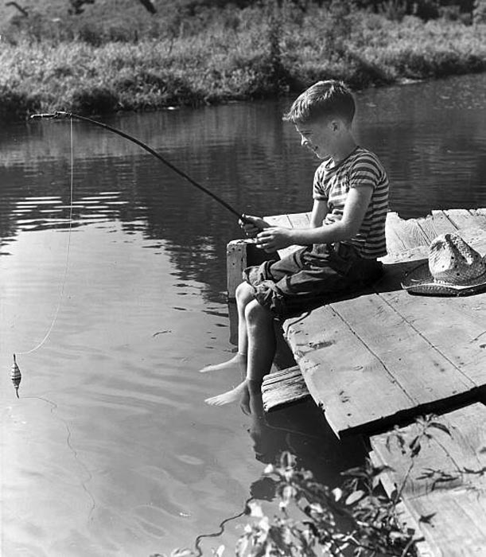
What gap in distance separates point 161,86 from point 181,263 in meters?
14.4

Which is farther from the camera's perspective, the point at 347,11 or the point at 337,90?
the point at 347,11

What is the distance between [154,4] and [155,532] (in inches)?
1425

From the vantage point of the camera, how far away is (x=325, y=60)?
970 inches

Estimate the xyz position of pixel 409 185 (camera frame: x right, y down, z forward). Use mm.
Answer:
(1703, -957, 9570)

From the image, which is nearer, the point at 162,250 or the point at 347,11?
the point at 162,250

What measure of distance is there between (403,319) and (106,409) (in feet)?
4.75

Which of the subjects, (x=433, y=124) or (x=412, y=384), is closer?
(x=412, y=384)

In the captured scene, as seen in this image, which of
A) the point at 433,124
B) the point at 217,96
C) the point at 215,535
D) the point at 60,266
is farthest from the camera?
the point at 217,96

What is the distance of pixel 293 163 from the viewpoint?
11.4 m

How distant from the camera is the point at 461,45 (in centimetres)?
2953

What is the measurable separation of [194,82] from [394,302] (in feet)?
58.1

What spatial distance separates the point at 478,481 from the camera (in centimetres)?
262

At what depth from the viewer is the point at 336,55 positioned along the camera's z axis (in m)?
25.3

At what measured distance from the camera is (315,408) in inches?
164

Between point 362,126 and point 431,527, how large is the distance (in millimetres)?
13068

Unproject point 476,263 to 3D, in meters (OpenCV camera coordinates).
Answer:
(1.00, -0.06, 4.02)

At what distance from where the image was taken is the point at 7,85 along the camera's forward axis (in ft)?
62.0

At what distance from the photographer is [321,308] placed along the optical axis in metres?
4.07

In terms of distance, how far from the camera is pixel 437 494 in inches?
102

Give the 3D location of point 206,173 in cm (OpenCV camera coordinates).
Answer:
(-43, -123, 1094)

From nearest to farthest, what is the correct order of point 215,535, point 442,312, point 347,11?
point 215,535 < point 442,312 < point 347,11

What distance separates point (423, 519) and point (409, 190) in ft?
24.0
